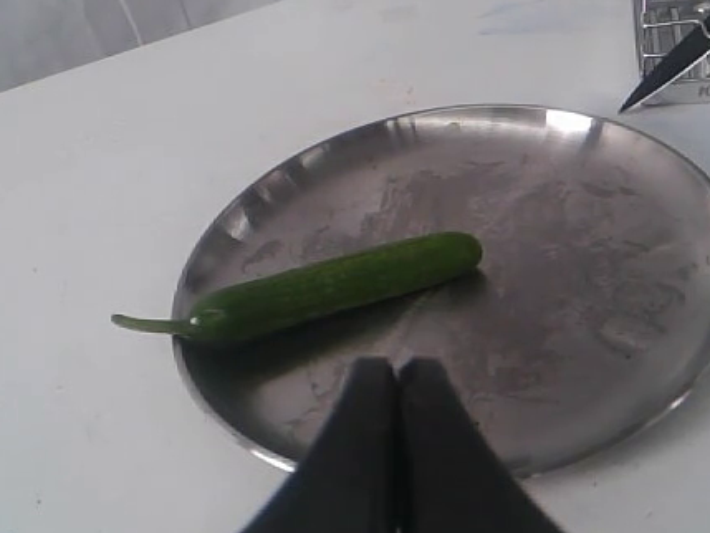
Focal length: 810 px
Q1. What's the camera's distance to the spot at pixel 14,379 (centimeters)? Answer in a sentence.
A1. From the lens, the spot at pixel 14,379 is about 39.2 centimeters away.

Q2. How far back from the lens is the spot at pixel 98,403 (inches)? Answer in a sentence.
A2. The estimated depth of the spot at pixel 98,403 from the camera is 14.5 inches.

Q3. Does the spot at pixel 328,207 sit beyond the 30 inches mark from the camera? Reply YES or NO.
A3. NO

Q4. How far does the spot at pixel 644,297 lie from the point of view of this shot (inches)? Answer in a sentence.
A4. The spot at pixel 644,297 appears at a camera distance of 13.5 inches.

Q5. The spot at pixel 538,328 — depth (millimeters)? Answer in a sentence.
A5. The distance from the camera to the spot at pixel 538,328 is 343 millimeters.

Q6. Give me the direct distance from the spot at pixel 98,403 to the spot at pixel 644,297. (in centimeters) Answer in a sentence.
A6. The vector from the spot at pixel 98,403 to the spot at pixel 644,297 has a length of 24.0 centimeters.

